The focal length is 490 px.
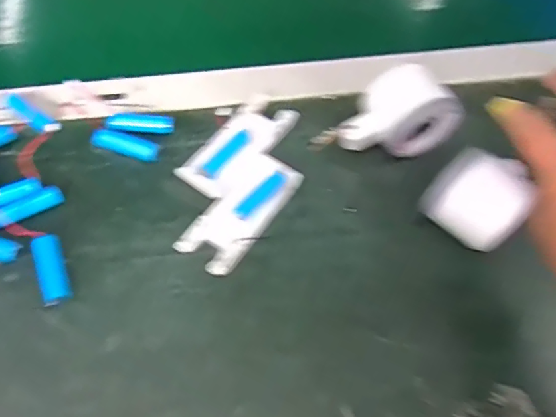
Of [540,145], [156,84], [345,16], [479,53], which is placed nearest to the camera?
[540,145]

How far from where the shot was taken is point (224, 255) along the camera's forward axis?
1.173ft

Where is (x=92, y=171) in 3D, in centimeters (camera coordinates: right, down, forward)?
(-15.1, -3.0, 38.5)

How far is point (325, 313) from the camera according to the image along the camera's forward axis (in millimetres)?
349

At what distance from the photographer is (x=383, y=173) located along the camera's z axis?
416mm

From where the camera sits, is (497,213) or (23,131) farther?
(23,131)

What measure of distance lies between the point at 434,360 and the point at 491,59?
0.977ft

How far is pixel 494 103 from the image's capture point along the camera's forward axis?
0.36 metres

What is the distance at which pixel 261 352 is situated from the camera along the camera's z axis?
1.089 feet

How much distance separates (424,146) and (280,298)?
0.578 ft

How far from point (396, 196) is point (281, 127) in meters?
0.11

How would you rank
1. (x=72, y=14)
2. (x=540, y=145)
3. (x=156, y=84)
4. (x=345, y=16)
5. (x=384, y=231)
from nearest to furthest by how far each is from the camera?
(x=540, y=145), (x=384, y=231), (x=156, y=84), (x=72, y=14), (x=345, y=16)

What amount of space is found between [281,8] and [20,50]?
457mm

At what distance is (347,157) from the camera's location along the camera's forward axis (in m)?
0.42

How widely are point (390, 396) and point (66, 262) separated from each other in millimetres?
240

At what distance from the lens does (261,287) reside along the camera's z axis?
1.158 feet

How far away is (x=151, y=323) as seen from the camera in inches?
12.90

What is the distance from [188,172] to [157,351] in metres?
0.14

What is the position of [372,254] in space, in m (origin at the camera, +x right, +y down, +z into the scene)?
(0.069, 0.034, 0.374)

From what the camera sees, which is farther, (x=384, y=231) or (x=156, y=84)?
(x=156, y=84)

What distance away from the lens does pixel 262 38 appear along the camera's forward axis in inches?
35.27

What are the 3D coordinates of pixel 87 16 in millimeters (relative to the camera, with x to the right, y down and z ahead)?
(-273, -274, 682)
